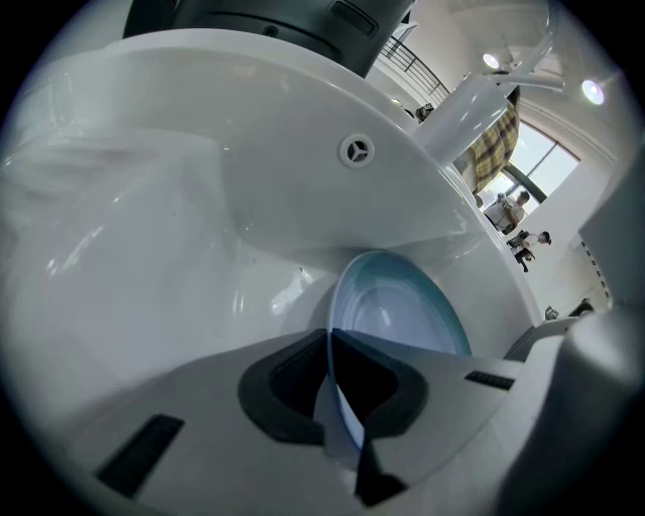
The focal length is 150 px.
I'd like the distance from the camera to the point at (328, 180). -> approximately 11.6 centimeters
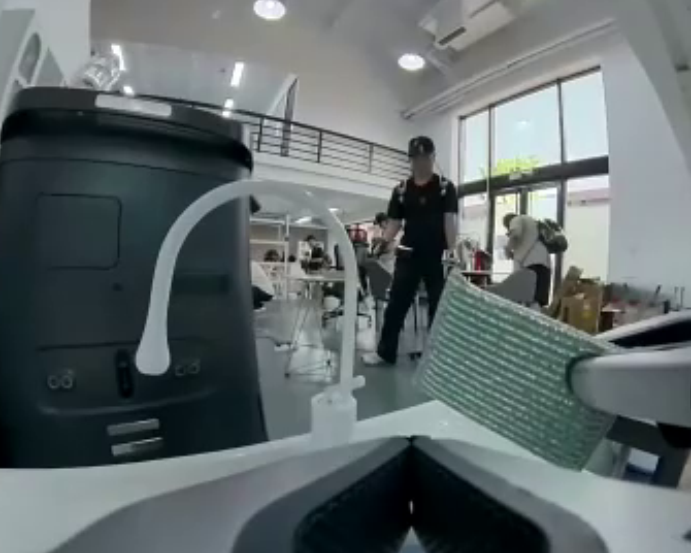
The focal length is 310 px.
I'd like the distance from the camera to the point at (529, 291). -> approximately 222.4 centimeters
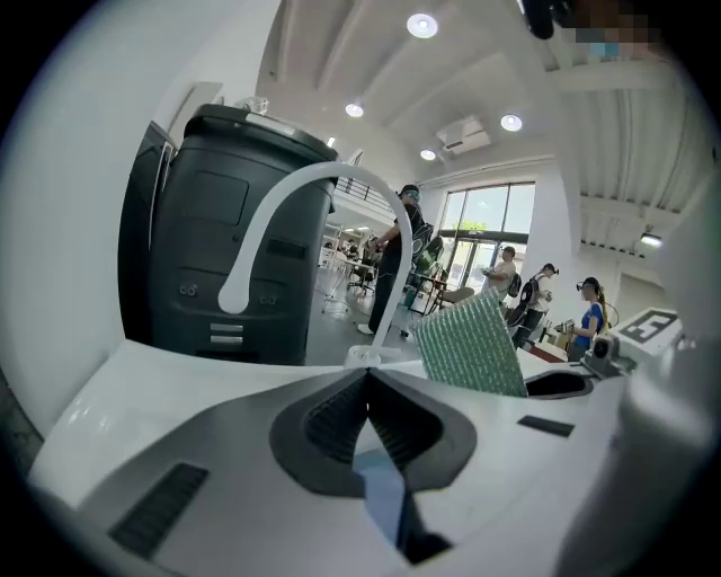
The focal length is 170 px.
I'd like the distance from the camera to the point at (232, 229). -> approximately 36.9 centimeters
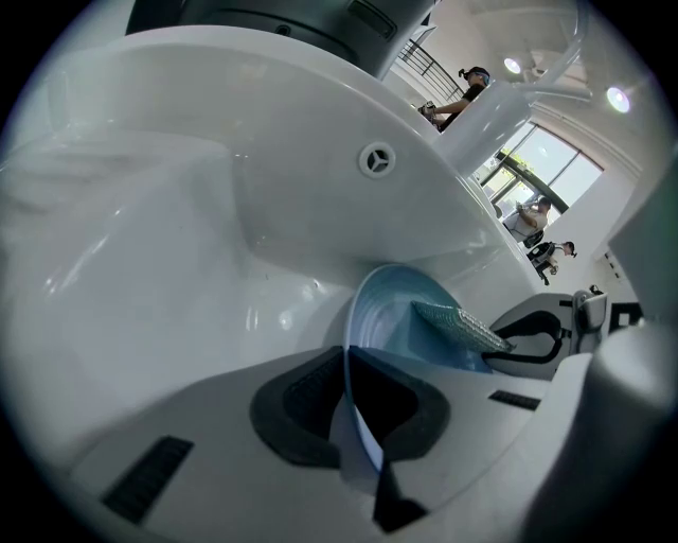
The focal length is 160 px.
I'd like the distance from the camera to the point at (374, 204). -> approximately 12.9 centimeters
